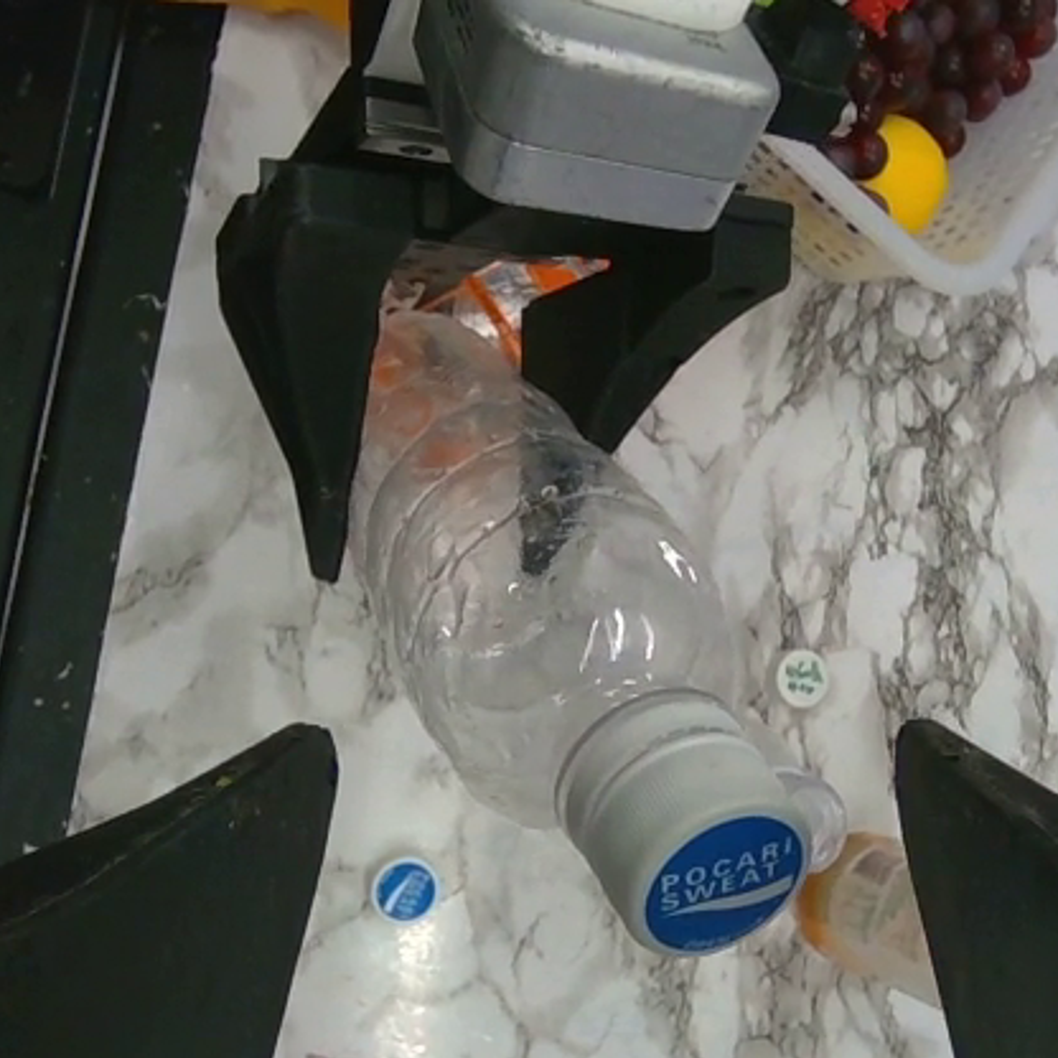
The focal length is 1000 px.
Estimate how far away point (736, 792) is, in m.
0.132
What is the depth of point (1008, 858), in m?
0.101
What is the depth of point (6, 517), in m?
0.395
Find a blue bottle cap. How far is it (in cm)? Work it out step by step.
Pixel: (403, 888)
Opposite edges: (381, 913), (428, 866)
Span in the image = √((428 − 381)² + (913 − 866)²) = 66 px
Real span ≈ 2.7 cm
Distance from the camera = focal length × real span ÷ span in the image = 1000 × 2.7 ÷ 66 = 40.9 cm
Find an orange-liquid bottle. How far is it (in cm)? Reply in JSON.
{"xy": [855, 909], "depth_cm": 44.0}
